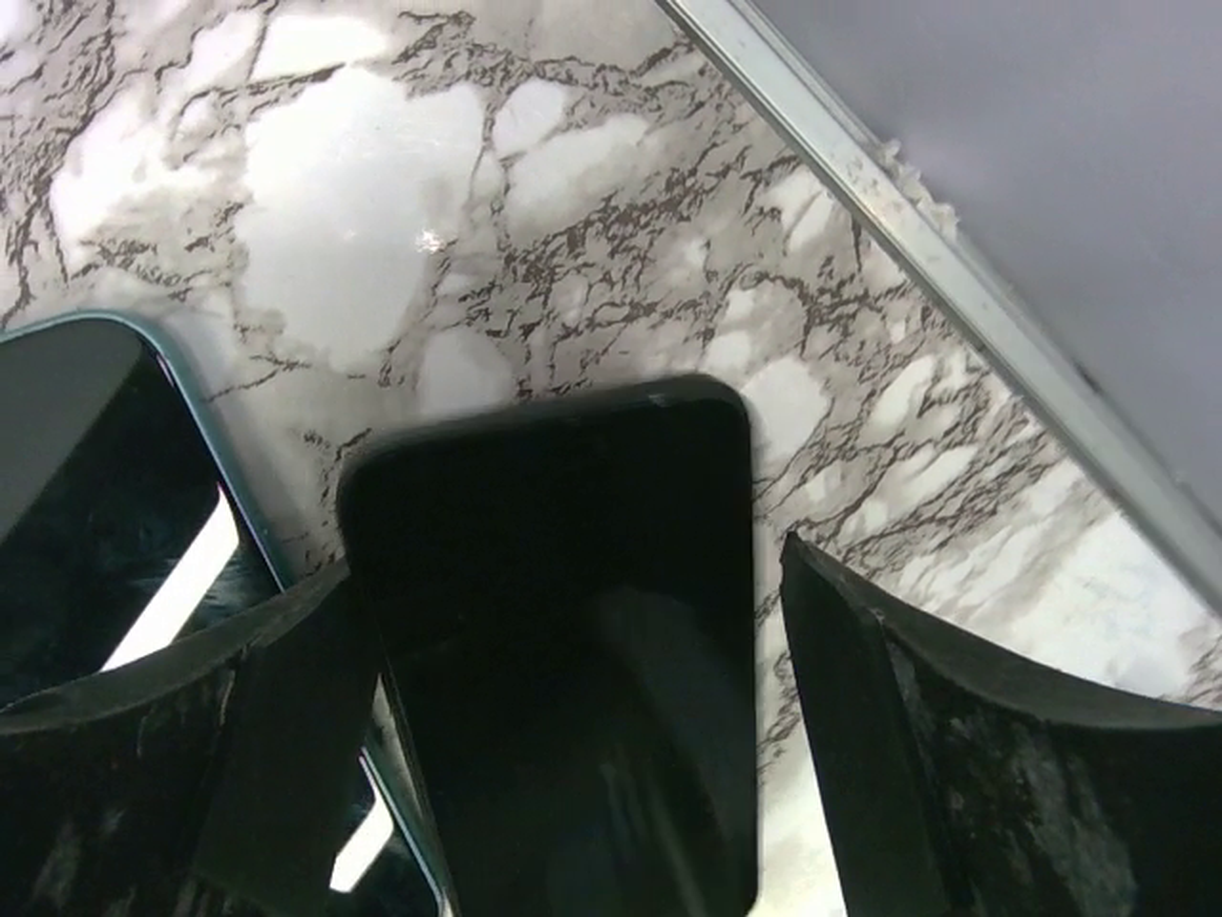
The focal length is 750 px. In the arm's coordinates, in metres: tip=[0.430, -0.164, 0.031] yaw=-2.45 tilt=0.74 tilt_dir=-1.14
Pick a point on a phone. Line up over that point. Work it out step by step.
Phone: pixel (548, 553)
Spot straight below the gripper: (583, 559)
Gap right in the picture ≈ -0.007 m
Gap up in the picture ≈ 0.002 m
Picture right, in the arm's axes = (cos(yaw), sin(yaw)) = (cos(-2.45), sin(-2.45)) = (-0.770, -0.638)
Picture up, in the arm's axes = (-sin(yaw), cos(yaw)) = (0.638, -0.770)
Move = gap right × picture right + gap up × picture up = -0.007 × (-0.770, -0.638) + 0.002 × (0.638, -0.770) = (0.007, 0.003) m
Goal = tip + move = (0.430, -0.164) + (0.007, 0.003) = (0.437, -0.161) m
Length of the move = √(0.007² + 0.003²) = 0.008 m
Lined up before moving (within 0.02 m)? 0.008 < 0.02, so yes
